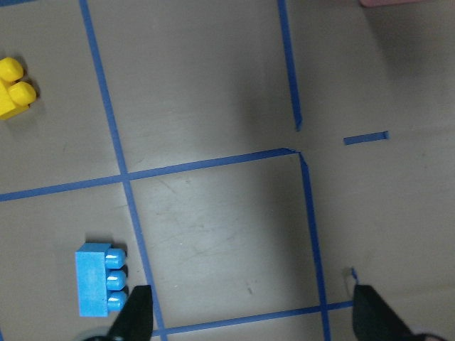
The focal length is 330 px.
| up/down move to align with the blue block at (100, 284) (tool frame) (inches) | down: 4.8 |
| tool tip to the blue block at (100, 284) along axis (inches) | 10.4 |
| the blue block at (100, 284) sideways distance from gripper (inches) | left: 7.3 |
